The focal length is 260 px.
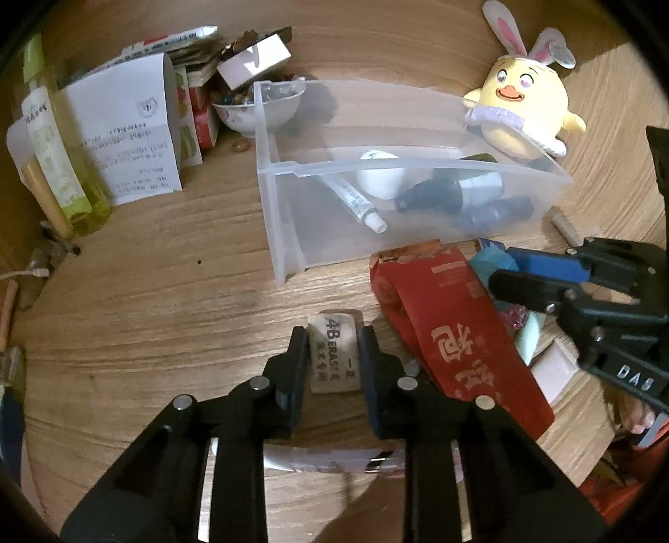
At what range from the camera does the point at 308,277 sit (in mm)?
157

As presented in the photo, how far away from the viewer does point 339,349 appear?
12.0 centimetres

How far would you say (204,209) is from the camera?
0.616 ft

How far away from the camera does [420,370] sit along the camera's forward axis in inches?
4.45

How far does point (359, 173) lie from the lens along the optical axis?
103 mm

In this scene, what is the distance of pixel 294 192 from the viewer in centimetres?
10.1

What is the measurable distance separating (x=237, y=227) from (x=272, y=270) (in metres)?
0.049

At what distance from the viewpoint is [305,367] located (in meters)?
0.101

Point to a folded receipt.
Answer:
(129,129)

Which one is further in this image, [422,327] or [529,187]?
[529,187]

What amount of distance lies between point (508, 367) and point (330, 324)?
3.67 inches

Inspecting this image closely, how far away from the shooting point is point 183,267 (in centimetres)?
15.4

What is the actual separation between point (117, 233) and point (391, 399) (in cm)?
24.4

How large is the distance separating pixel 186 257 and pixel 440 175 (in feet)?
0.549

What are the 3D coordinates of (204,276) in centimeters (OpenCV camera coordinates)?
(-8.4, 0.3, 15.1)

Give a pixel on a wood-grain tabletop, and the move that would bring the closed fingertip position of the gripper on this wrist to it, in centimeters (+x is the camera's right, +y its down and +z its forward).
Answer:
(167, 292), offset (-10.8, -2.1, 1.1)

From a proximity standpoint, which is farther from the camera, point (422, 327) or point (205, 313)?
point (205, 313)

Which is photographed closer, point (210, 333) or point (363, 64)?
point (210, 333)

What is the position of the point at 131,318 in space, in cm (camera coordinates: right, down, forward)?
(-13.3, 3.1, 12.7)
